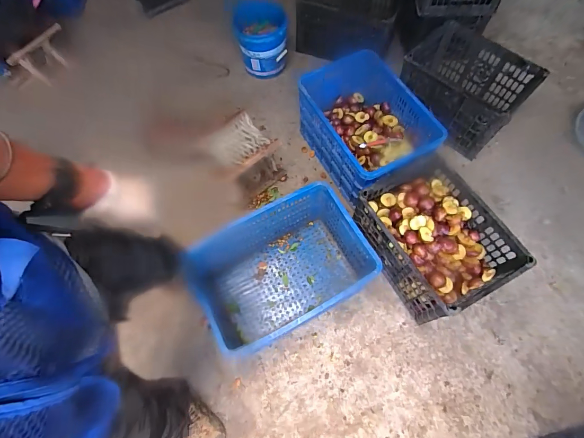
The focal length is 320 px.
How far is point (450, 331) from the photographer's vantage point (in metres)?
1.24

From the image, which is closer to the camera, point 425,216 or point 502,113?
point 425,216

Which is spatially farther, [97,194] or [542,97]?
[542,97]

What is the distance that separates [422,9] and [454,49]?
11.13 inches

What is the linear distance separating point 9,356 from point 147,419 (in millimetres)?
464

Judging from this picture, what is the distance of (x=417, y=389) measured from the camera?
1.16 metres

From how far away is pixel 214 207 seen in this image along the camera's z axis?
1342 mm

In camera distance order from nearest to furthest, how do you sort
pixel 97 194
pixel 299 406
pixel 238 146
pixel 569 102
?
pixel 97 194 → pixel 299 406 → pixel 238 146 → pixel 569 102

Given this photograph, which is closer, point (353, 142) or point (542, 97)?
point (353, 142)

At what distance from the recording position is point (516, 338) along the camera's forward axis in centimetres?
121.8

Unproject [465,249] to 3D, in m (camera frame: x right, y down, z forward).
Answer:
(0.635, 0.112, 1.183)

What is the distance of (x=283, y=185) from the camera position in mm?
1535

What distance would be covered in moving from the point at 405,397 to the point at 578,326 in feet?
2.37

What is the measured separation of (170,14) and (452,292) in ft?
7.62

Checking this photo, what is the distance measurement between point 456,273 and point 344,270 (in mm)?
419

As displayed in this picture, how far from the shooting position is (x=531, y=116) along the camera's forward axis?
1798mm

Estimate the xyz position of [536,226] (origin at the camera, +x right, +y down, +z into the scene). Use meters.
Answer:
(1.070, 0.034, 1.410)

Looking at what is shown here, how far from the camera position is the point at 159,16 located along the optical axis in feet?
6.95

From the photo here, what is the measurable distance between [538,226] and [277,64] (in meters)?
1.47

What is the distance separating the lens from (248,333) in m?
1.24

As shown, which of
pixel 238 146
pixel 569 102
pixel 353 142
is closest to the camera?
pixel 238 146

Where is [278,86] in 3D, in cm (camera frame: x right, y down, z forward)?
(-8.1, -79.2, 193.3)

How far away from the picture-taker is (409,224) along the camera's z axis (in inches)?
45.81
